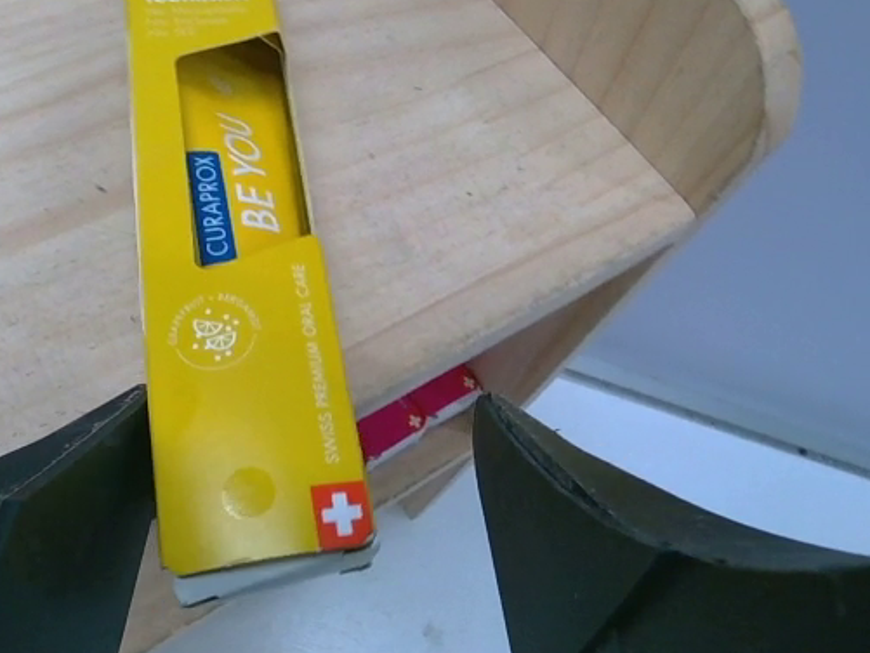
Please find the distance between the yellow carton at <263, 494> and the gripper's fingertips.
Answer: 30 millimeters
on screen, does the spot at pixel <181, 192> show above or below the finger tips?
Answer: above
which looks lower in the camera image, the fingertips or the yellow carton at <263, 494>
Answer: the yellow carton at <263, 494>
